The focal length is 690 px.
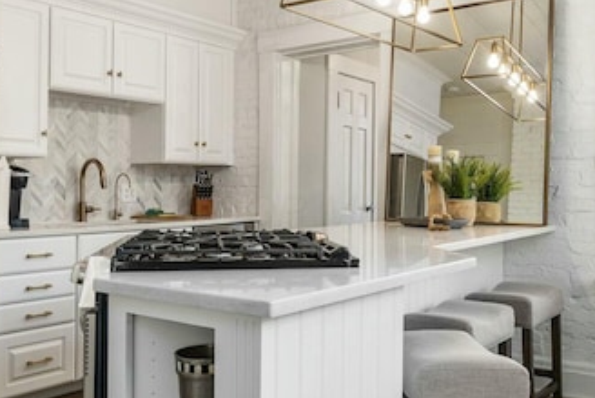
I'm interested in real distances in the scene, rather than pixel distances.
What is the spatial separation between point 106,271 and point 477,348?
45.5 inches

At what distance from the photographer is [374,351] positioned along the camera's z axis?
1.72m

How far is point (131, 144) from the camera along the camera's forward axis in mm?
4754

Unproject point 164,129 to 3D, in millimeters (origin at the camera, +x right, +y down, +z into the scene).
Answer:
(-888, -457, 4566)

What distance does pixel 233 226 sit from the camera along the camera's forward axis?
15.8 ft

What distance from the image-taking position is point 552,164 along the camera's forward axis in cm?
377

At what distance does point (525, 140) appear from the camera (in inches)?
150

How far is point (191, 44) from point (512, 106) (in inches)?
87.5

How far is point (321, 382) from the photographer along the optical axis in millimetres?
1528

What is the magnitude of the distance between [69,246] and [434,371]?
2392 millimetres

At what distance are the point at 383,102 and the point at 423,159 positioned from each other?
1.45 ft

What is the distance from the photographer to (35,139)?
12.4ft

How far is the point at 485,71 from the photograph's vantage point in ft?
12.8

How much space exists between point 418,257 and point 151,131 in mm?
2999

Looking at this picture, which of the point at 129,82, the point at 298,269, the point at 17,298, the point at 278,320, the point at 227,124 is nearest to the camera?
the point at 278,320

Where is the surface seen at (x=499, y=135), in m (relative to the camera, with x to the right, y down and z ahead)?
(1.14, -0.36, 3.87)

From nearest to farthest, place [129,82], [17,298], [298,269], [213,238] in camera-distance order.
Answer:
[298,269] < [213,238] < [17,298] < [129,82]

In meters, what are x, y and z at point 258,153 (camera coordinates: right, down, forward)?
(-0.29, -0.33, 5.06)

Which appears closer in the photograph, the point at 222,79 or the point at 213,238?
the point at 213,238

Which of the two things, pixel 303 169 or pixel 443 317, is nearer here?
pixel 443 317

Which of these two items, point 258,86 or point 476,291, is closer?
point 476,291

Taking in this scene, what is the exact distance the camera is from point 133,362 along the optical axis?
160 centimetres

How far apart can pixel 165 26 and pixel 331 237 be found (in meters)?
2.46
